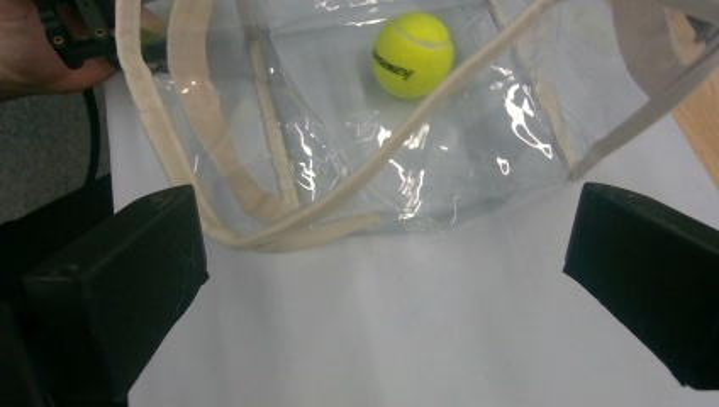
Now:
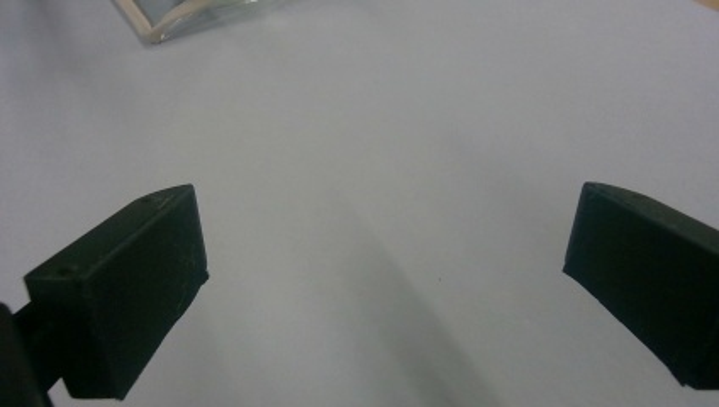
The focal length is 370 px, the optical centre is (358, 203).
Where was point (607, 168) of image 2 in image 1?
out of view
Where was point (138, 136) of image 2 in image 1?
[274, 363]
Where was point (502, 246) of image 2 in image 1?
out of view
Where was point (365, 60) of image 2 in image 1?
[481, 341]
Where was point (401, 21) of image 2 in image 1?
[529, 296]
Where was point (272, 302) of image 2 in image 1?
out of view
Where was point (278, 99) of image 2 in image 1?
[395, 364]
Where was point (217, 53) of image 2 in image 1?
[354, 277]
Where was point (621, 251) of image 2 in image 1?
on the gripper
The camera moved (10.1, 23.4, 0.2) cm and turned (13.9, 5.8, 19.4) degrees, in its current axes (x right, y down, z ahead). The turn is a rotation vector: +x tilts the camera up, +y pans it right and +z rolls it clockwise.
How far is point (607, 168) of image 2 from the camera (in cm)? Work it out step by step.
Same point in image 1: out of view, so can't triangulate
Depth by eye ≈ 20.0 cm
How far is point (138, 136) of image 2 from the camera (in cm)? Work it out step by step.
Same point in image 1: (274, 363)
Lens distortion: small
With the camera's turn undone = (274, 363) rotated by (-13.9, -5.8, -19.4) degrees = (304, 520)
Parallax in y = 520 − 136 = 384 px
Pixels from centre = 520 − 203 = 317 px
Depth = (focal length × move down − pixels from centre × move ahead) / parallax = (370 × 23.4 − 317 × 0.2) / 384 = (8658 − 63.4) / 384 = 8594.6 / 384 = 22.4 cm
